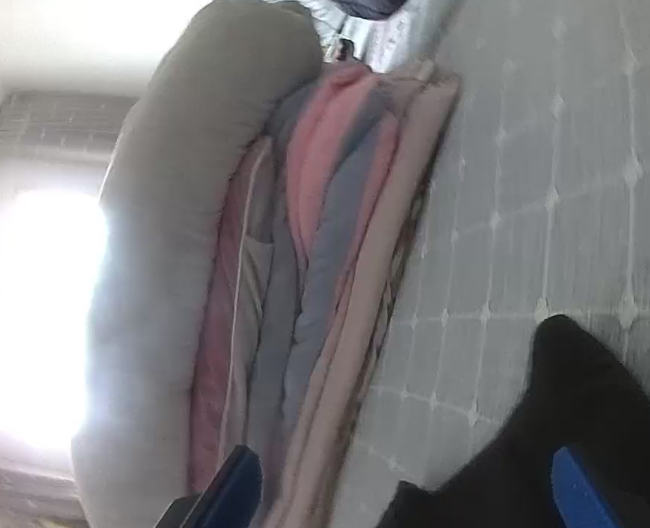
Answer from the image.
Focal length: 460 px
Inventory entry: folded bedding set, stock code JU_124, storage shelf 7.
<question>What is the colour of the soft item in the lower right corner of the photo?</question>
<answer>The soft item in the lower right corner is black.</answer>
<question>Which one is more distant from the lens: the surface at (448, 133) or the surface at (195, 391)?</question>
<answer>The surface at (195, 391)</answer>
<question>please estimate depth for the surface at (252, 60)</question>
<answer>56.8 centimeters</answer>
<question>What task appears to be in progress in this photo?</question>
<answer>Handling or tidying soft fabric items</answer>
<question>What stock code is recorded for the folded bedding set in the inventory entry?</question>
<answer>The stock code recorded for the folded bedding set is JU_124.</answer>
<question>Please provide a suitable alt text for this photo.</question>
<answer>A sideways view of a pile of folded bedding resting on a patterned surface near a bright light.</answer>
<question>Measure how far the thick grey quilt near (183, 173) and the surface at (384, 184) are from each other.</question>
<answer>26.8 centimeters</answer>
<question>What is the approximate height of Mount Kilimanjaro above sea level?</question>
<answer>Mount Kilimanjaro rises approximately 5,895 metres above sea level.</answer>
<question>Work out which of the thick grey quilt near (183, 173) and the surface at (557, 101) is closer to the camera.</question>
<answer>The surface at (557, 101)</answer>
